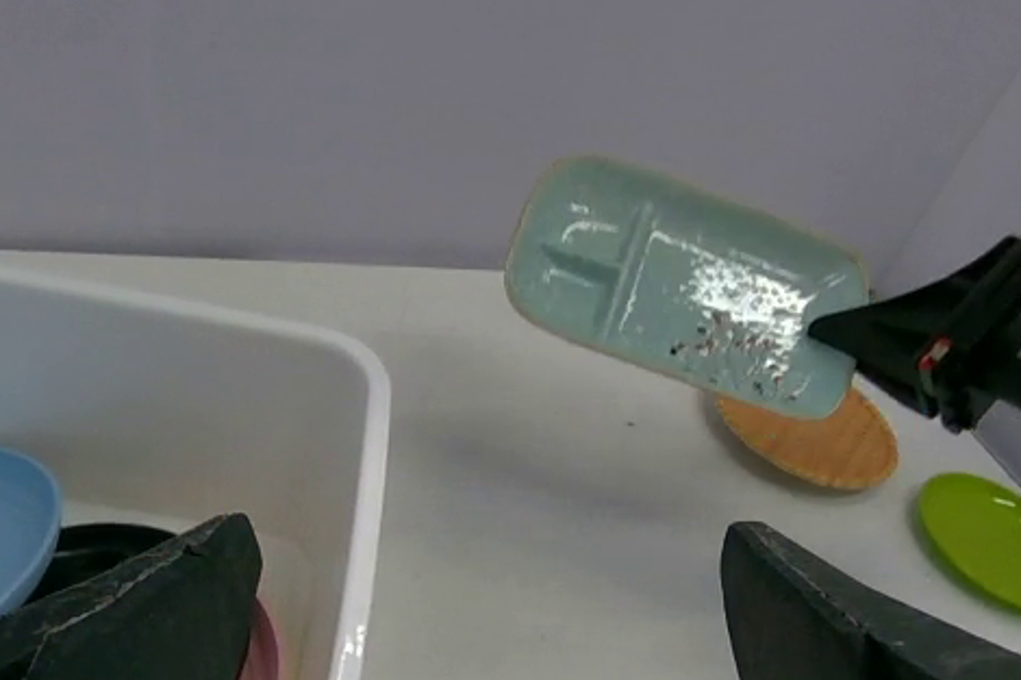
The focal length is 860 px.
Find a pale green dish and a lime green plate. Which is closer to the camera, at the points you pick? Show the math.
Pale green dish: pixel (674, 283), depth ≈ 50.0 cm
Lime green plate: pixel (1004, 539), depth ≈ 72.7 cm
Comparison: 50.0 < 72.7
Answer: pale green dish
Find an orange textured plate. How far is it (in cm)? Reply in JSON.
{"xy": [809, 437], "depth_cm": 75.5}
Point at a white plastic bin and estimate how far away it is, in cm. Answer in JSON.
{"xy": [122, 394], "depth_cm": 44.4}
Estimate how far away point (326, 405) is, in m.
0.446
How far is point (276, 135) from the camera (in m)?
0.674
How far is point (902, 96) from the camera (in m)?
0.834
